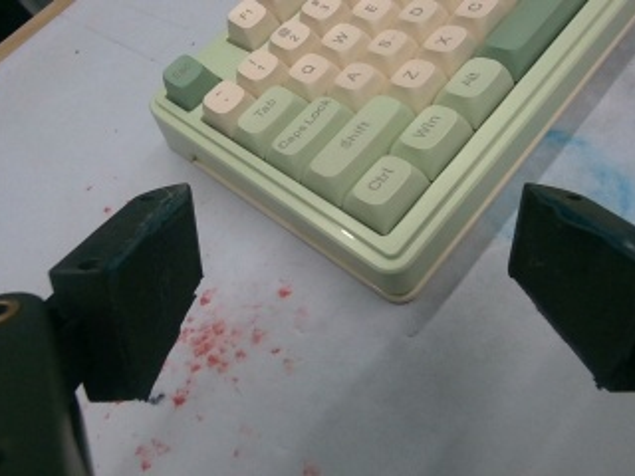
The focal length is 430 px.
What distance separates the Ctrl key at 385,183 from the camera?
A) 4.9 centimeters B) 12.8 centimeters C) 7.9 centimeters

B) 12.8 centimeters

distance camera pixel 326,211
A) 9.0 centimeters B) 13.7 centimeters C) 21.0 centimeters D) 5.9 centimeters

B) 13.7 centimeters

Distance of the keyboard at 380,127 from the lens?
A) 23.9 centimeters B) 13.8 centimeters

B) 13.8 centimeters

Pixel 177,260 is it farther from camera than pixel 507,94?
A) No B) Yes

A) No

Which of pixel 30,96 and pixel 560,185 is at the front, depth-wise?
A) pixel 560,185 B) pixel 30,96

A) pixel 560,185

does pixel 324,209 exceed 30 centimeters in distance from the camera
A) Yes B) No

B) No

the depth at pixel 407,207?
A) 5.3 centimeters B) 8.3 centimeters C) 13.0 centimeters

C) 13.0 centimeters

